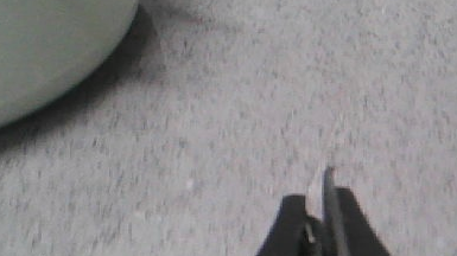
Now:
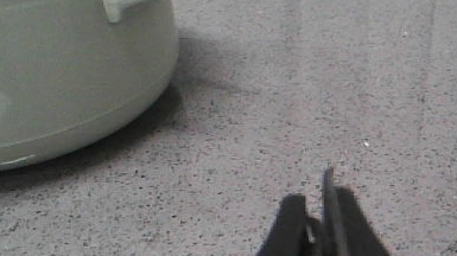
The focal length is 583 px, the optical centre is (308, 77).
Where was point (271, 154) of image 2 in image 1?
[253, 119]
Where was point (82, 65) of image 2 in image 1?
[11, 29]
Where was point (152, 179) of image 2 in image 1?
[113, 153]
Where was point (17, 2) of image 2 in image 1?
out of view
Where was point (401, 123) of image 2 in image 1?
[408, 75]
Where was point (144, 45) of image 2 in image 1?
out of view
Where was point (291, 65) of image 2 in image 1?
out of view
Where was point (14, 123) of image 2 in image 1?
out of view
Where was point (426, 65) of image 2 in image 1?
out of view
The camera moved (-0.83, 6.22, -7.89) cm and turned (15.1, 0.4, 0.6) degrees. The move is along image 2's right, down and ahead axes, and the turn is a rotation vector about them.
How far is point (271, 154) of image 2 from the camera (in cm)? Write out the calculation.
Match in image 1: (253, 119)
Lens distortion: small
Corrected for the turn = (253, 119) rotated by (-15.1, -0.4, -0.6) degrees = (247, 281)
Shift in y = 281 - 154 = 127 px
Pixels from centre = 281 - 77 = 204 px
Depth = (focal length × move down - pixels from centre × move ahead) / shift = (583 × 6.22 - 204 × (-7.89)) / 127 = (3626.26 - (-1609.56)) / 127 = 5235.82 / 127 = 41.2 cm
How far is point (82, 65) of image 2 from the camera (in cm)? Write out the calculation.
Match in image 1: (11, 29)
Lens distortion: small
Corrected for the turn = (11, 29) rotated by (-15.1, -0.4, -0.6) degrees = (2, 187)
Shift in y = 187 - 65 = 122 px
Pixels from centre = 187 - 77 = 110 px
Depth = (focal length × move down - pixels from centre × move ahead) / shift = (583 × 6.22 - 110 × (-7.89)) / 122 = (3626.26 - (-867.9)) / 122 = 4494.16 / 122 = 36.8 cm
